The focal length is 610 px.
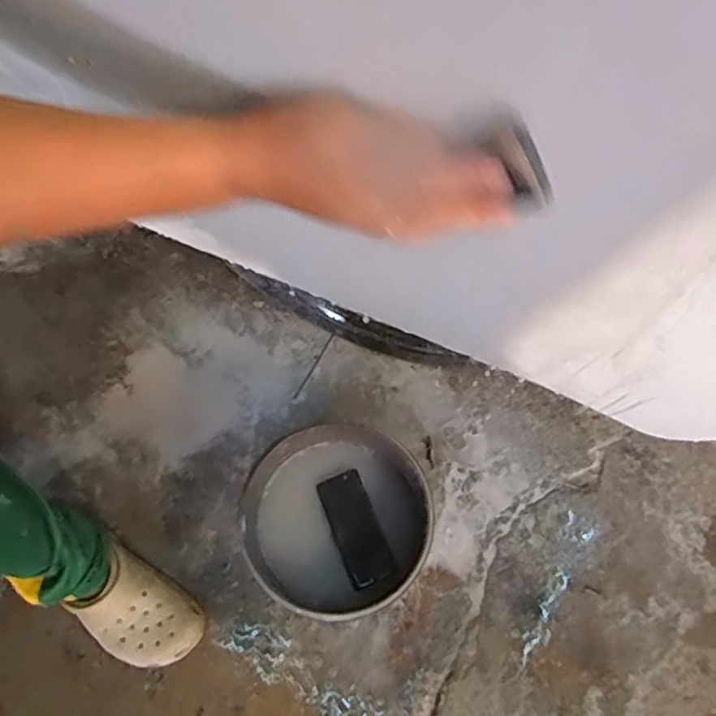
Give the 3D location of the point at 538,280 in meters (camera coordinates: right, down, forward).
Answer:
(0.132, -0.057, 0.446)

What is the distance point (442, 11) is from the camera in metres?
0.304

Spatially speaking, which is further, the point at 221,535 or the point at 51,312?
the point at 51,312

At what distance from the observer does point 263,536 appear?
0.776 m

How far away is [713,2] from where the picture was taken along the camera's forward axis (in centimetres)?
27.2

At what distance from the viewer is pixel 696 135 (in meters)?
0.311

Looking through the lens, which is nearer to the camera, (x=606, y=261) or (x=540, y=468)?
(x=606, y=261)

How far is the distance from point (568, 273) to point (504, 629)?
67.1 centimetres

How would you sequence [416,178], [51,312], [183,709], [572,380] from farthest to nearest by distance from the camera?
[51,312], [183,709], [572,380], [416,178]

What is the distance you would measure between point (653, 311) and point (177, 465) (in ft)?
2.554

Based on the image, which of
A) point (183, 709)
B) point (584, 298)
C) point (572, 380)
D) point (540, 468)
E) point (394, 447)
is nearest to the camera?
point (584, 298)

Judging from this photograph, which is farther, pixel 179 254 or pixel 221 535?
pixel 179 254

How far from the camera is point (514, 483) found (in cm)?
98.1

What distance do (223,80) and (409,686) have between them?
82.1 centimetres

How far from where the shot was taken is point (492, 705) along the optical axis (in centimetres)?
87.4

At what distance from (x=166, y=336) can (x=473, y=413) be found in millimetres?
548

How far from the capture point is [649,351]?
482 mm

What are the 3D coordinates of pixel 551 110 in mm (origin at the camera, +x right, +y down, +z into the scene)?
(105, -134, 331)

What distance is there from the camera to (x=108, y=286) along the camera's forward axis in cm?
112.7

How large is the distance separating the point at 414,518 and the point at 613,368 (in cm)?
36.1

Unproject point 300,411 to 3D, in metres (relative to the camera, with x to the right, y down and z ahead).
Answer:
(-0.097, 0.090, 1.032)

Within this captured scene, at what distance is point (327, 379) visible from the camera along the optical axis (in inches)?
41.74

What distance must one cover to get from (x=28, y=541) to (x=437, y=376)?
0.652 meters
